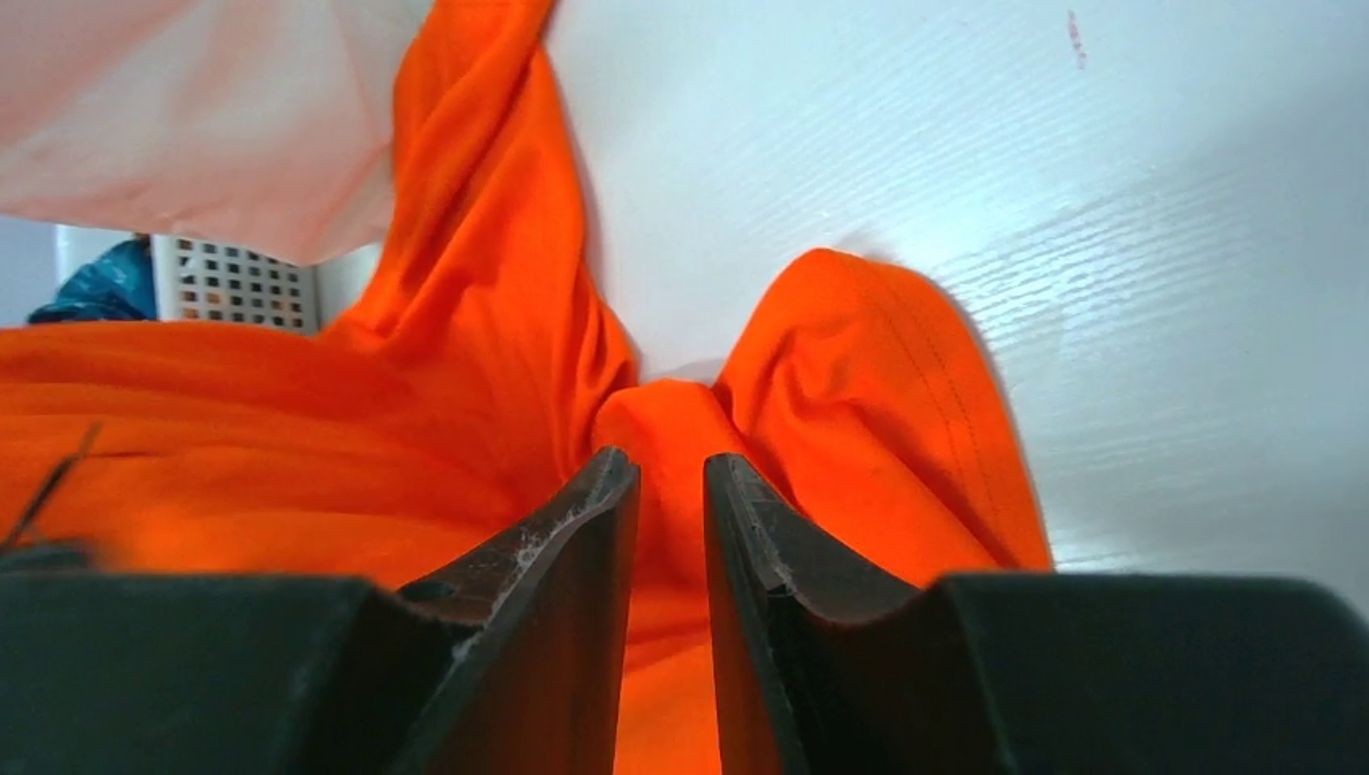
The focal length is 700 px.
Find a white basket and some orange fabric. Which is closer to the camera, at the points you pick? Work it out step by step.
White basket: pixel (225, 283), depth ~ 42.4 cm
Orange fabric: pixel (486, 396), depth ~ 34.9 cm
Compare the depths: 34.9 < 42.4
Closer to the camera: orange fabric
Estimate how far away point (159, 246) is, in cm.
39.1
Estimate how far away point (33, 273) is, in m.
0.680
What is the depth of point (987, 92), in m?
0.209
